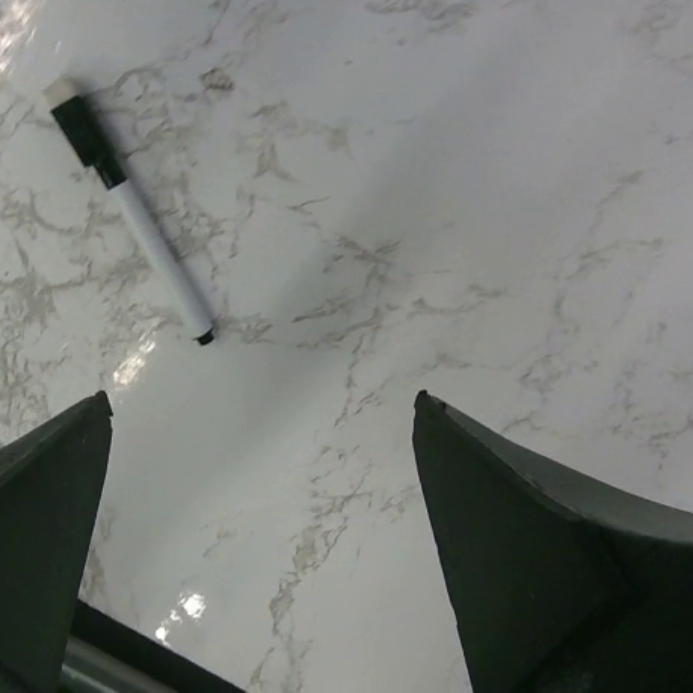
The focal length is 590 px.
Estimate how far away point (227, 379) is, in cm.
25.6
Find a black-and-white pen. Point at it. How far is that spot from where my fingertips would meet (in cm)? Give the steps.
Where the fingertips would meet: at (259, 414), depth ~ 14.9 cm
Black-and-white pen: at (70, 110), depth ~ 20.8 cm
Ahead = object depth - fingertip depth = 20.8 - 14.9 = 5.9 cm
Right of the fingertips ~ -6.8 cm
Down from the fingertips ~ -9.9 cm
Distance = sqrt(ahead**2 + right**2 + down**2) = sqrt(5.9**2 + (-6.8)**2 + (-9.9)**2) = 13.4 cm
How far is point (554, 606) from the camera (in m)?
0.08
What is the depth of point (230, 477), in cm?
27.1
